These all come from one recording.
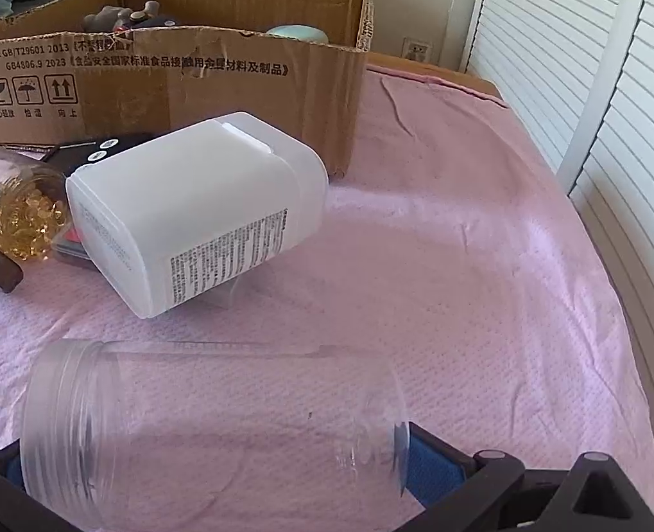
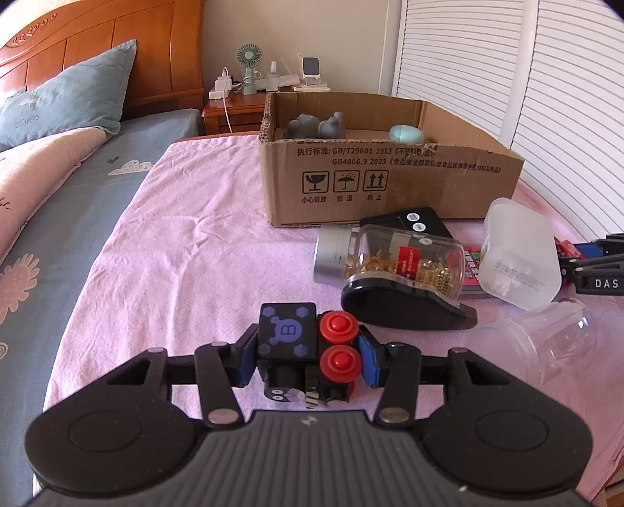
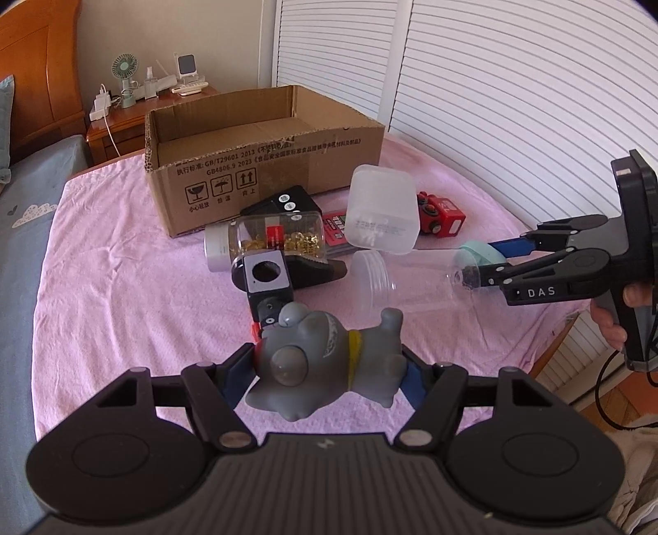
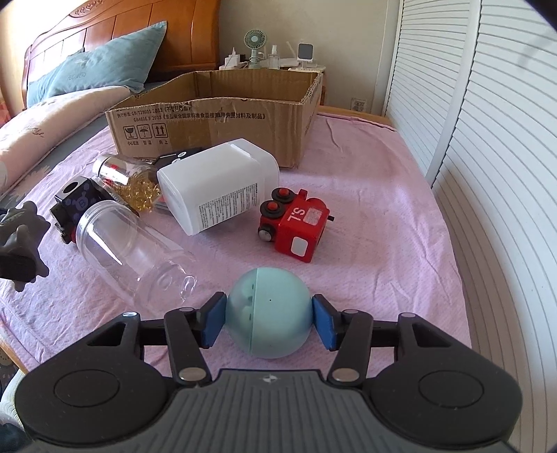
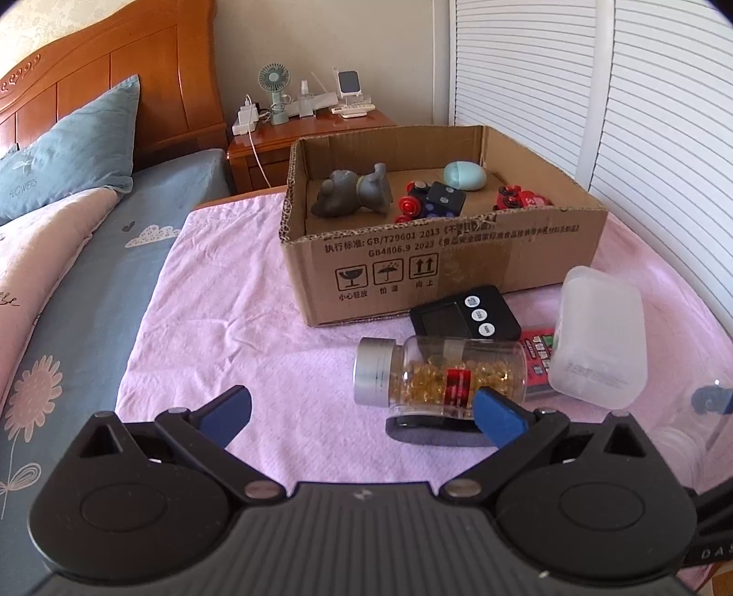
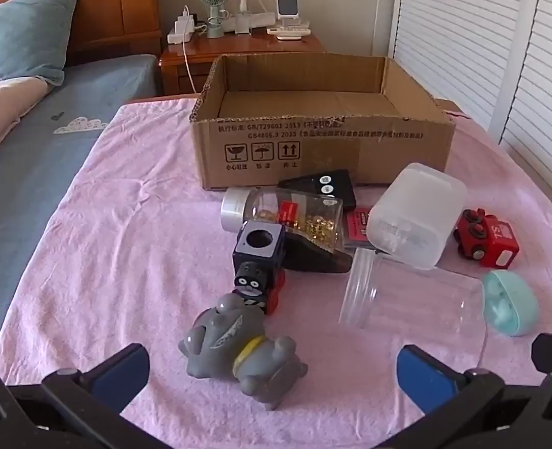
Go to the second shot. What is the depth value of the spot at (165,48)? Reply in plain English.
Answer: Approximately 741 mm.
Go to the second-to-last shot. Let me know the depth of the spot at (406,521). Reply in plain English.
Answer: That's 51 mm.
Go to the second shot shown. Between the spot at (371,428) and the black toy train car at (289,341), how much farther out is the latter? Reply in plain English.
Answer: It's 69 mm deeper.
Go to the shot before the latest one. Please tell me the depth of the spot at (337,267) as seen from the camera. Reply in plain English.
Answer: It's about 212 mm away.
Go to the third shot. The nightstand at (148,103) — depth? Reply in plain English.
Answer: Around 798 mm.
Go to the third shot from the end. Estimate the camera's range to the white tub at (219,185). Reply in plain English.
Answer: I'd say 178 mm.
